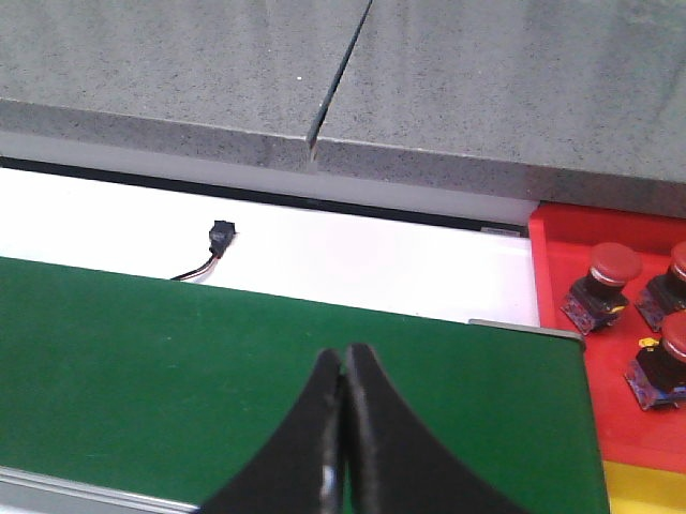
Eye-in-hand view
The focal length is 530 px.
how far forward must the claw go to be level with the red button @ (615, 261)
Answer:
27.4 cm.
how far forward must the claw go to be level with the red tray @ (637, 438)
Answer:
21.4 cm.
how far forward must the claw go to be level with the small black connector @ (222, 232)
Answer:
38.5 cm.
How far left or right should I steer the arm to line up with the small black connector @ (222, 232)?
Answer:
12.0 cm left.
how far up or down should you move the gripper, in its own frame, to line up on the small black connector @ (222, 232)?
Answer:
9.8 cm down.
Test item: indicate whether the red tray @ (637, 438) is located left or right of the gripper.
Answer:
Right.
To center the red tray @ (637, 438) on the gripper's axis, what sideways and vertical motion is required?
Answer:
20.9 cm right; 19.4 cm down.
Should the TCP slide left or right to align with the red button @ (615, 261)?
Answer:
Right.
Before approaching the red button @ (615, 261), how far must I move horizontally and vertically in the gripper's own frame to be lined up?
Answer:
20.3 cm right; 8.2 cm down.
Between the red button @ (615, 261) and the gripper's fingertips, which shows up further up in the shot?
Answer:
The red button @ (615, 261).
